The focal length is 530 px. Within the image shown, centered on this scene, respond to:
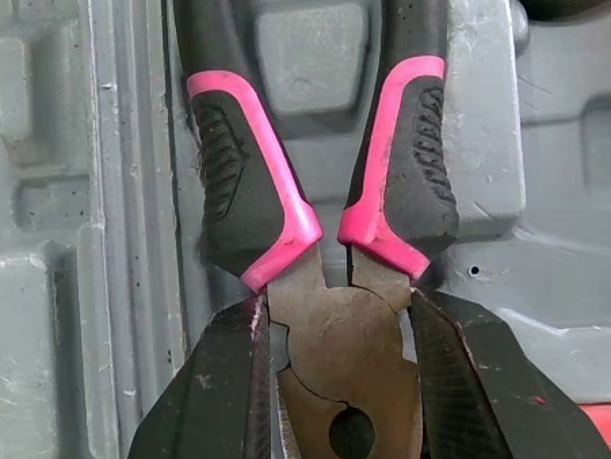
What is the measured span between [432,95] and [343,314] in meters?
0.046

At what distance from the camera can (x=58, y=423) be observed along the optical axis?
119 millimetres

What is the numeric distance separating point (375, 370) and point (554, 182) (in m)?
0.059

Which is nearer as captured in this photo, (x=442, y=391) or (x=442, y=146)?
(x=442, y=391)

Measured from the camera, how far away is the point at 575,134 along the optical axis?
4.64 inches

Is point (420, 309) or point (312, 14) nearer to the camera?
point (420, 309)

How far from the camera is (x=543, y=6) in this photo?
0.394 ft

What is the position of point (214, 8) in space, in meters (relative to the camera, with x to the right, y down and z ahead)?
(-0.019, -0.045, 0.111)

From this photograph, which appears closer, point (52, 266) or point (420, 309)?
point (420, 309)

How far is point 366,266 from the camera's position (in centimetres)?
9.9

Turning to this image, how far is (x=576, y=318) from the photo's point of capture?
0.372 ft

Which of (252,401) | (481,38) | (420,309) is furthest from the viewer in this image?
(481,38)

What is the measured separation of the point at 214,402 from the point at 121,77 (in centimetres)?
8.4

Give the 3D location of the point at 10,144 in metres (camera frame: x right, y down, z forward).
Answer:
(-0.074, -0.021, 0.133)

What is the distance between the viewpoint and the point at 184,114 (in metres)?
0.123

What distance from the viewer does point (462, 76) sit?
118 millimetres

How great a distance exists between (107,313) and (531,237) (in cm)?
9.5

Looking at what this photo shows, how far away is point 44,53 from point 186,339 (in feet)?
0.261

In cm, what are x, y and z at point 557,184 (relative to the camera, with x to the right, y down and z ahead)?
(5.5, -1.0, 11.7)

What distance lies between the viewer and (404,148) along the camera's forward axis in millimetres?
102

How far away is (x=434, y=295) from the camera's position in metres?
0.093

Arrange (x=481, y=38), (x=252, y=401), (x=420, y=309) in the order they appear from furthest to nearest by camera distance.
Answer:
(x=481, y=38)
(x=420, y=309)
(x=252, y=401)
